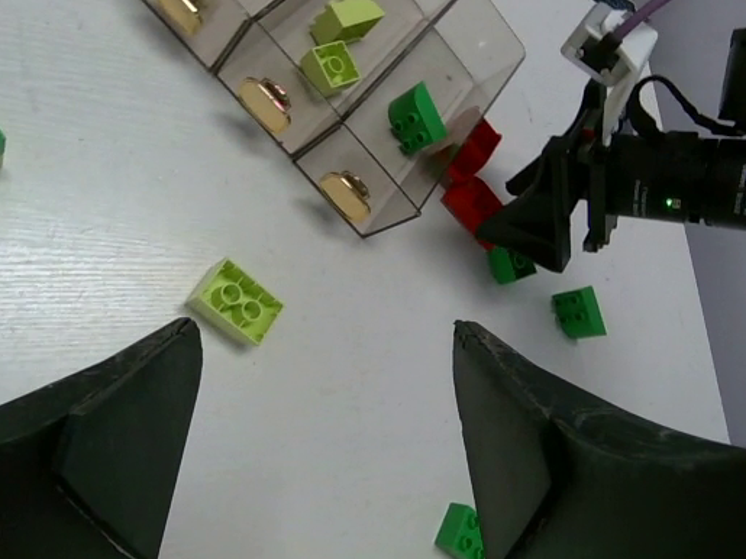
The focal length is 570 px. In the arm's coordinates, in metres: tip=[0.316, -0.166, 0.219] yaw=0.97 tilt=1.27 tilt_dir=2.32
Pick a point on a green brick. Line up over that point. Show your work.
Green brick: pixel (229, 299)
Going straight down, the gripper lands at: (121, 394)
Offset right in the image ~ 0.054 m
Offset up in the image ~ 0.059 m
Image right, in the arm's axes = (cos(yaw), sin(yaw)) = (cos(0.97), sin(0.97)) = (0.565, 0.825)
Image up, in the arm's axes = (-sin(yaw), cos(yaw)) = (-0.825, 0.565)
Move = offset right * image right + offset up * image up = 0.054 * (0.565, 0.825) + 0.059 * (-0.825, 0.565) = (-0.018, 0.078) m
Target = tip + move = (0.316, -0.166) + (-0.018, 0.078) = (0.298, -0.088) m
Distance to move = sqrt((-0.018)**2 + 0.078**2) = 0.080 m
Lined up before moving (within 0.02 m)? 0.080 >= 0.02, so no
